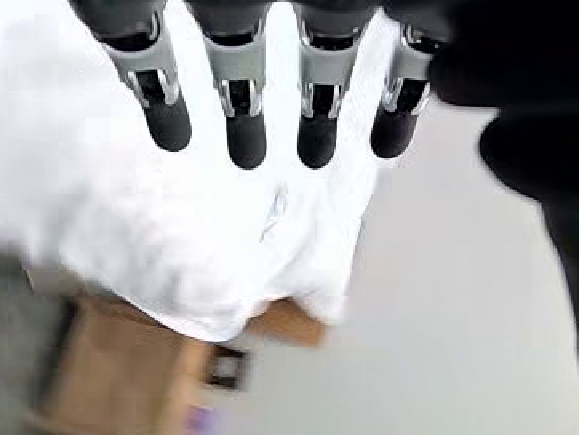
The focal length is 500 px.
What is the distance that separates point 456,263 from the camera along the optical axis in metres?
1.590

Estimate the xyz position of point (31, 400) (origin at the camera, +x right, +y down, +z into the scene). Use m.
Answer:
(-0.687, 0.488, 1.290)

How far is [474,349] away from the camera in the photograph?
153.5 centimetres

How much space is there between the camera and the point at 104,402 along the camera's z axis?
4.141 feet

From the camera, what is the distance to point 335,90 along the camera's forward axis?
156mm

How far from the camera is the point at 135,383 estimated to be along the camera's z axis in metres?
1.266

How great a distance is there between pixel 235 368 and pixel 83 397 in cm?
45.9

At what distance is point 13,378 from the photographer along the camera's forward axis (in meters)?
1.201

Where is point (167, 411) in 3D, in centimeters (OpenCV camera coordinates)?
(-31.4, 49.9, 124.8)

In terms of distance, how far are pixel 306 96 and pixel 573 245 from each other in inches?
3.70

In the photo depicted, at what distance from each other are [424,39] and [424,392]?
1556mm

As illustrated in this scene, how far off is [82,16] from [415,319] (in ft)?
5.164

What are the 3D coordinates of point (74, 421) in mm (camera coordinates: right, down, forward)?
(-559, 531, 1258)

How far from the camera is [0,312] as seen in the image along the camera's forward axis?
3.633 ft

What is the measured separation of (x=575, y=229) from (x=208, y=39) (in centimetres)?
9.4

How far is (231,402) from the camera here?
154.4cm

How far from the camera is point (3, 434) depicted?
3.949 feet

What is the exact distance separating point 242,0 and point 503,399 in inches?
65.67
